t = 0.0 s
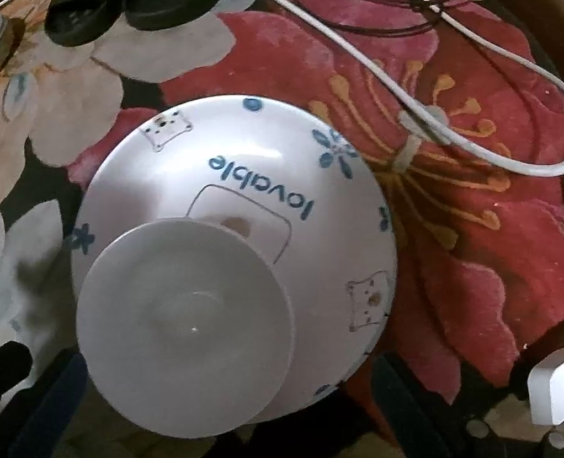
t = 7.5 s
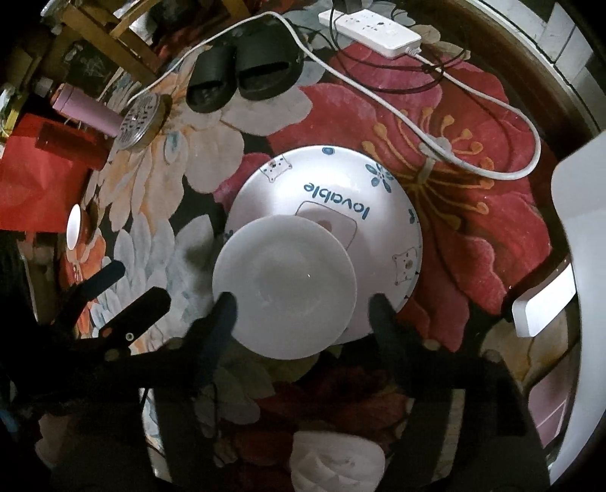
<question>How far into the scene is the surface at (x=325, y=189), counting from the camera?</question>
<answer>232 mm.</answer>
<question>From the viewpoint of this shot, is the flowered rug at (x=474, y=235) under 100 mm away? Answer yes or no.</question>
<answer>No.</answer>
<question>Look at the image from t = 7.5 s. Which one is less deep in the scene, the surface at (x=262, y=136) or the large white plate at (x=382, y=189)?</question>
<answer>The large white plate at (x=382, y=189).</answer>
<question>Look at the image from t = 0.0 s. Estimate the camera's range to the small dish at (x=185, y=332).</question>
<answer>176 mm.</answer>
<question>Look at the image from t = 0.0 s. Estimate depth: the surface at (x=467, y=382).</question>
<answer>208 mm.</answer>
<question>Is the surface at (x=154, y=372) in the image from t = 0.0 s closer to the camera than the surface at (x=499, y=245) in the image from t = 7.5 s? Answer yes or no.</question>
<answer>Yes.</answer>
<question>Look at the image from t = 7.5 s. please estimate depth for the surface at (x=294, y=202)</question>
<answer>241 mm.</answer>
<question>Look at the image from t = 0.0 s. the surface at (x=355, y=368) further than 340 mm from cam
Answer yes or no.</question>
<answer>No.</answer>
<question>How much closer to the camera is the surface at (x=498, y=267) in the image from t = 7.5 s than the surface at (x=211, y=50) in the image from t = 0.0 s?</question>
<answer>69 mm.</answer>
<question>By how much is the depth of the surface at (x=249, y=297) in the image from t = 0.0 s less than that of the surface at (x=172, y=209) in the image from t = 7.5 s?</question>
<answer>157 mm.</answer>
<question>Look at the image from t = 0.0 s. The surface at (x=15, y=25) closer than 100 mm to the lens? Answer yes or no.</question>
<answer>No.</answer>
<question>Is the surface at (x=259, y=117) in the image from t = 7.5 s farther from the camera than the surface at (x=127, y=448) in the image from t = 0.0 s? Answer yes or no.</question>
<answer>Yes.</answer>
